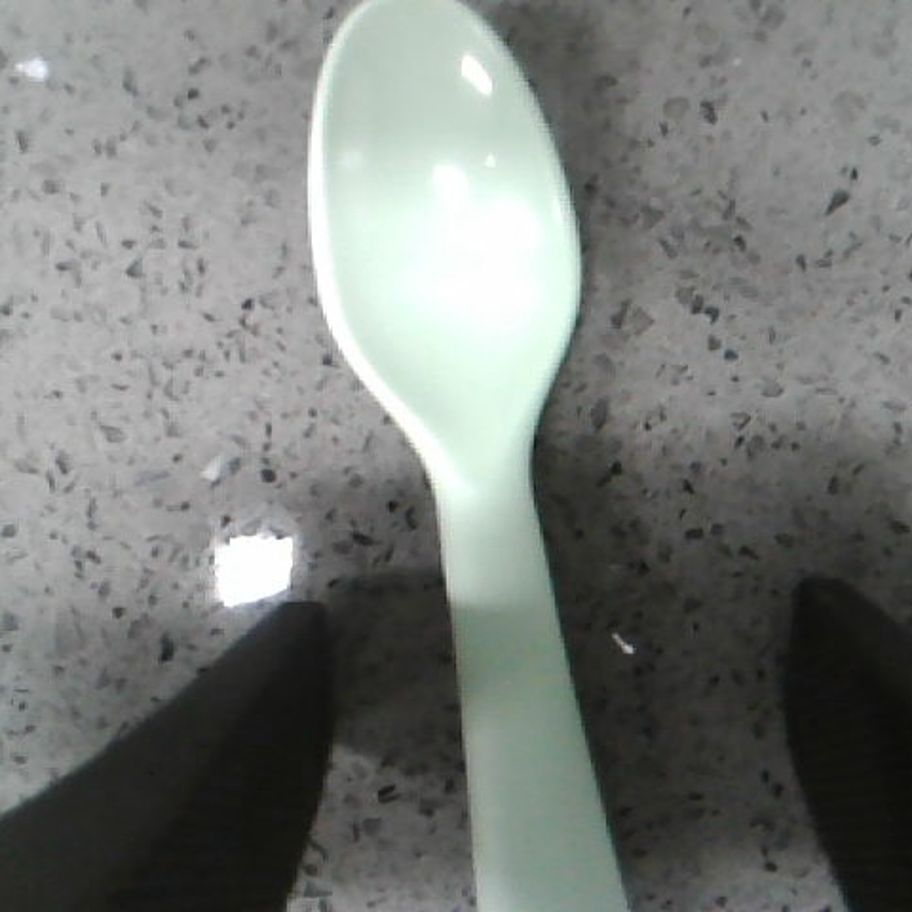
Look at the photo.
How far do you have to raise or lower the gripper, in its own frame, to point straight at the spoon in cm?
up: 5.2
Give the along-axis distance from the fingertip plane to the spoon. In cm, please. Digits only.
1.8
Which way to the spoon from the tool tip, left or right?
left
